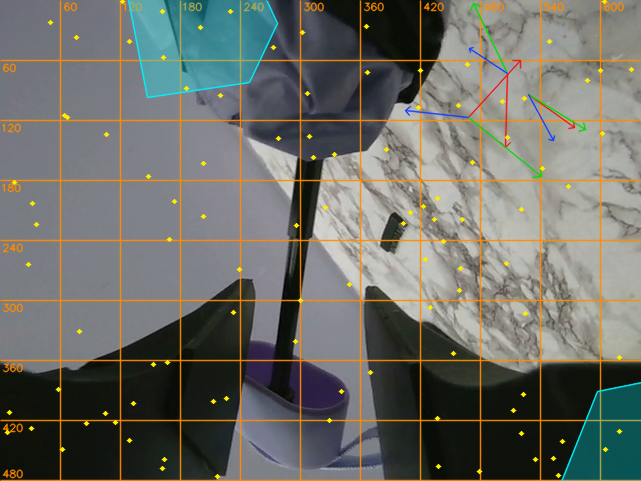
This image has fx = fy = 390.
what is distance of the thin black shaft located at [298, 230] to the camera 4.9 inches
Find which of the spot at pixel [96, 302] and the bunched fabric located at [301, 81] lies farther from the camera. the spot at pixel [96, 302]
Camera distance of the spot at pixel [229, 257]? 26.3 inches
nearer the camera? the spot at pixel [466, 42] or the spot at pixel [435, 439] the spot at pixel [435, 439]
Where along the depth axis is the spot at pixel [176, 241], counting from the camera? 25.2 inches
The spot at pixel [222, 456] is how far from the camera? 4.1 inches
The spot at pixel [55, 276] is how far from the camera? 22.4 inches
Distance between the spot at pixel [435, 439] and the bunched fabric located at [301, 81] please 2.7 inches
